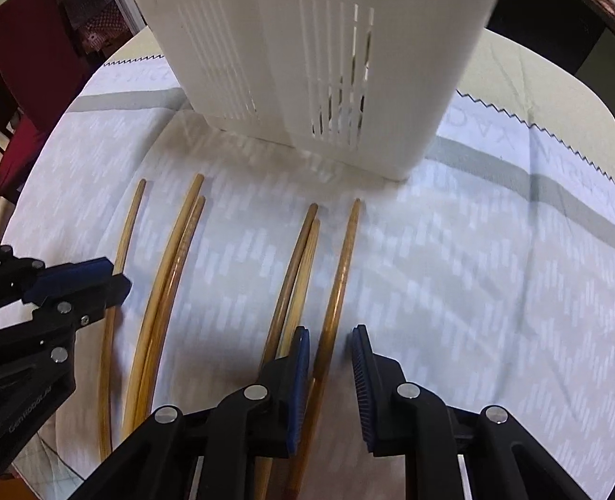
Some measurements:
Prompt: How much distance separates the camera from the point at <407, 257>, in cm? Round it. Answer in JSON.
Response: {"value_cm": 13}

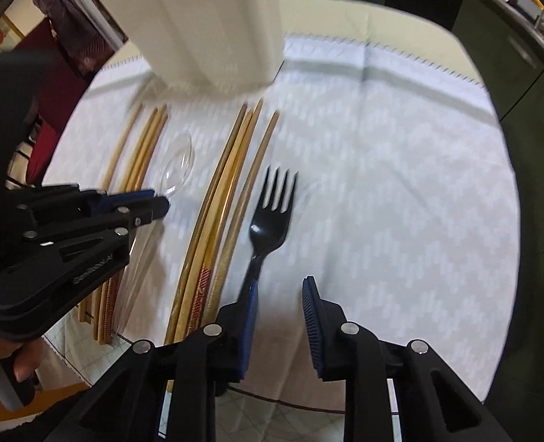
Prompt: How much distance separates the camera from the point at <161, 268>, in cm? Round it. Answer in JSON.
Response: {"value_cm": 16}

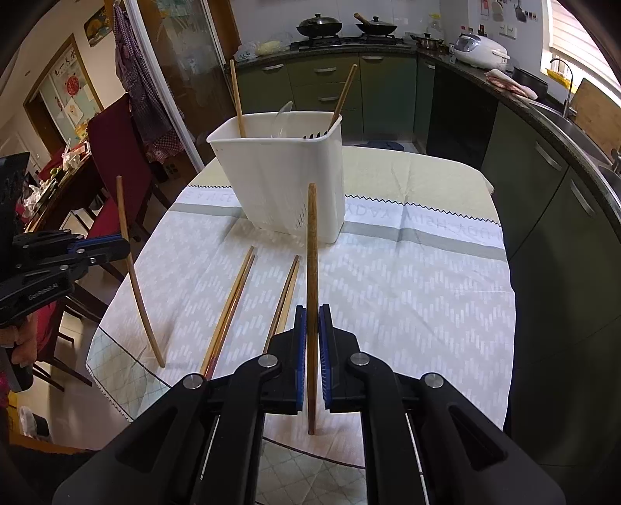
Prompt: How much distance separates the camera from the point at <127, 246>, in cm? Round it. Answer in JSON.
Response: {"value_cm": 16}

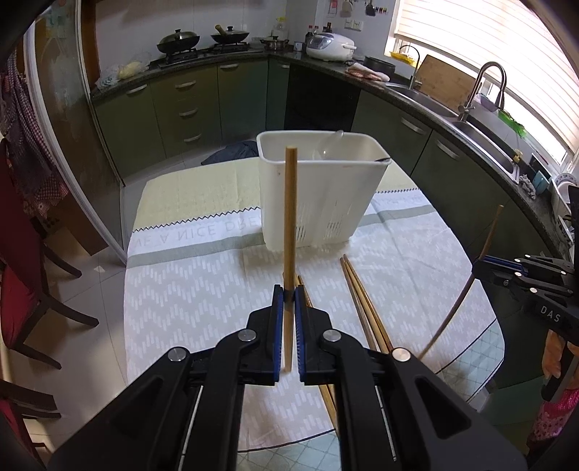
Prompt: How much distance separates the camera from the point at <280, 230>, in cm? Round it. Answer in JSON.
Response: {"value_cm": 28}

